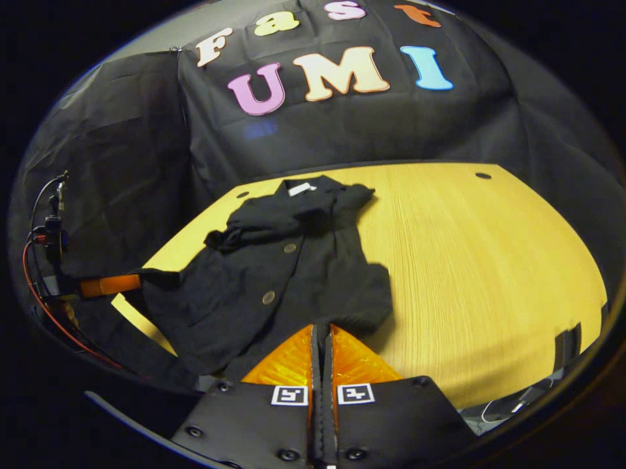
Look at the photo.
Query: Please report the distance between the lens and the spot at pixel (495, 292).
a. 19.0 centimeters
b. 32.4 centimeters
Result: a
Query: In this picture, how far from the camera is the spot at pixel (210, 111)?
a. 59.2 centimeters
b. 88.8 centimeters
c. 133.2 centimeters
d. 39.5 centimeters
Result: b
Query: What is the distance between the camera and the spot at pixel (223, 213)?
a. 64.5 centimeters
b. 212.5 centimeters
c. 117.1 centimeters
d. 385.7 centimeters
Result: a
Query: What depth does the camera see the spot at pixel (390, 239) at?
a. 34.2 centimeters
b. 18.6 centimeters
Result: a
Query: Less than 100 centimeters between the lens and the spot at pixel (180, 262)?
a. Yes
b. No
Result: a
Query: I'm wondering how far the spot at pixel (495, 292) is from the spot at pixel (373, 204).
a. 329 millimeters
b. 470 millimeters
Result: a
